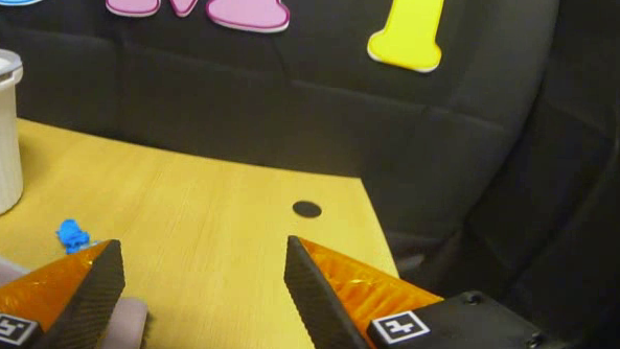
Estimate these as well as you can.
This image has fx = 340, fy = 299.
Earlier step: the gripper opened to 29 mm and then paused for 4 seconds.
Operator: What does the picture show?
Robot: A gripper with orange-lined fingers is over a light wooden table that has a white container and a small blue item on it, with a black covering and colourful shapes behind.
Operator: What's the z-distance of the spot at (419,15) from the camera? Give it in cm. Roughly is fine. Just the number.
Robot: 56
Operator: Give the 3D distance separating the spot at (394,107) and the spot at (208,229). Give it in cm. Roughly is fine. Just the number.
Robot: 44
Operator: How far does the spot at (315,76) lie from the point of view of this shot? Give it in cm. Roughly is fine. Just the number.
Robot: 60
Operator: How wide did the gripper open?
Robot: The gripper opened to 29 mm.
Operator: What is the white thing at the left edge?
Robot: It looks like a white plastic tub or cup, only partly in view.
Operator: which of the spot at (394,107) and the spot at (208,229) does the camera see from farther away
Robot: spot at (394,107)
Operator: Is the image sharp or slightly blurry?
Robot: The image is slightly soft and blurry.
